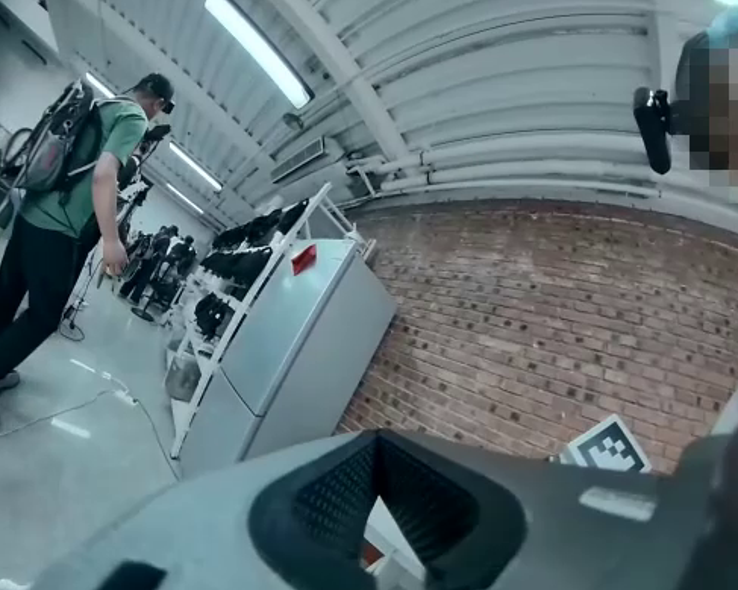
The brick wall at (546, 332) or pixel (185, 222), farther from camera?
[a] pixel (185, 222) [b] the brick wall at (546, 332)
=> [a] pixel (185, 222)
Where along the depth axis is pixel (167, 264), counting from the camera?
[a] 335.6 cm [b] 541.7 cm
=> [a] 335.6 cm
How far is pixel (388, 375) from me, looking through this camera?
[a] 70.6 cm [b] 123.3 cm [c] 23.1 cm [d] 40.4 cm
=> [b] 123.3 cm
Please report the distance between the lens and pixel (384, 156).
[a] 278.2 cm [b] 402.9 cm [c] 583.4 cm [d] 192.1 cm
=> [d] 192.1 cm
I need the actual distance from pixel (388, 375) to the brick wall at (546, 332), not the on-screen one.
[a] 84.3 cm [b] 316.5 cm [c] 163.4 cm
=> [a] 84.3 cm
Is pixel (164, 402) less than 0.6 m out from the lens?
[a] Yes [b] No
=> [b] No
